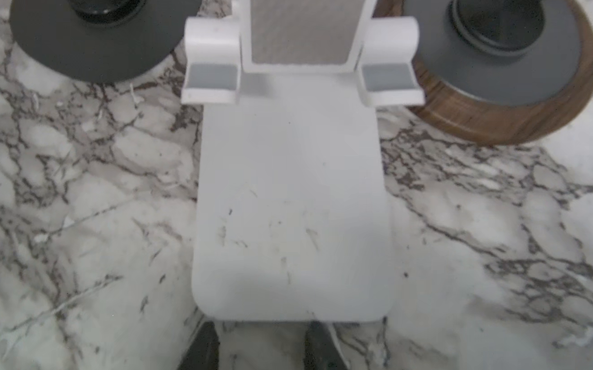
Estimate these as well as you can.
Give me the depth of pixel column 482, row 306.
Approximately 11.2 cm.
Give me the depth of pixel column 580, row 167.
Approximately 13.1 cm.
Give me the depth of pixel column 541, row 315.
Approximately 11.4 cm.
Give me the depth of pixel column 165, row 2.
Approximately 12.6 cm.
